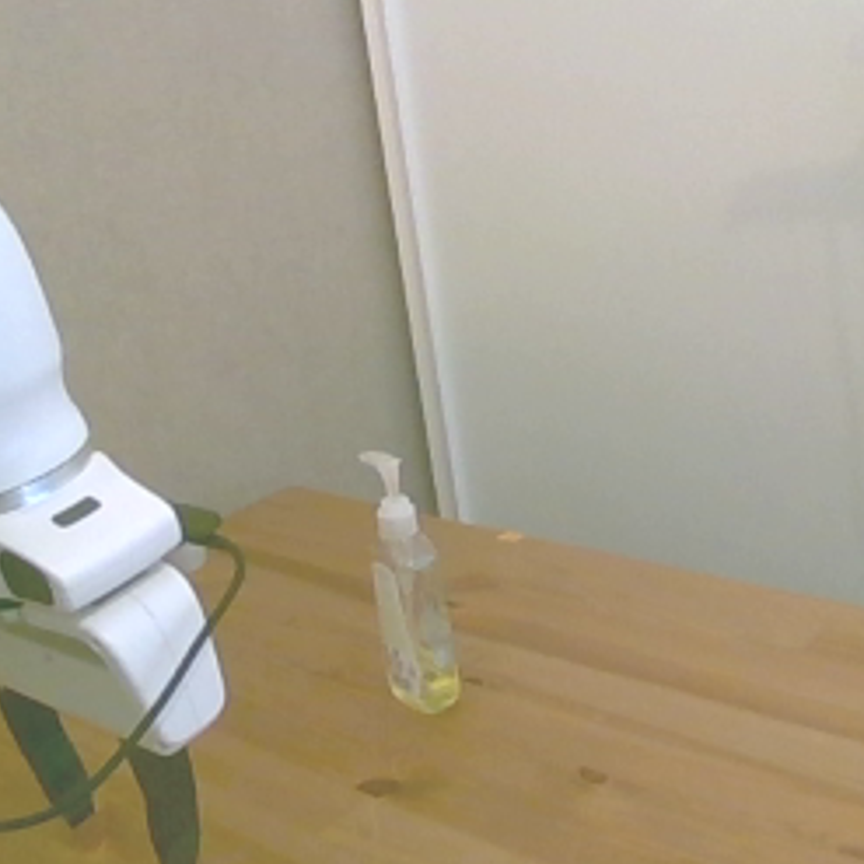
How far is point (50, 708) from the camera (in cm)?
71.2
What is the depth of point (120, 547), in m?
0.59
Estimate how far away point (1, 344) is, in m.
0.59
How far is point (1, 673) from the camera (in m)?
0.68
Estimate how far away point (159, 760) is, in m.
0.64
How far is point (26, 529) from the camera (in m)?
0.60
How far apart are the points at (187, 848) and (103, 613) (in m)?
0.16
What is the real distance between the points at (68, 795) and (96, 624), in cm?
19.1
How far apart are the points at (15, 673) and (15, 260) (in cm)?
21.3
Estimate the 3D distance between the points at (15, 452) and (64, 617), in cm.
7.4
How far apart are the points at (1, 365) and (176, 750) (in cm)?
20.3
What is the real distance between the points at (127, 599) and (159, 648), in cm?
2.5
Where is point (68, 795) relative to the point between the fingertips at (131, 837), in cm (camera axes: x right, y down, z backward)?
-3.7, -1.6, -1.6
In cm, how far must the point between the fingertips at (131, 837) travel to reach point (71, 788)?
4.4
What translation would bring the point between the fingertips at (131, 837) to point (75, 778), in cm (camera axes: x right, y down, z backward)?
-3.4, -2.4, -1.9
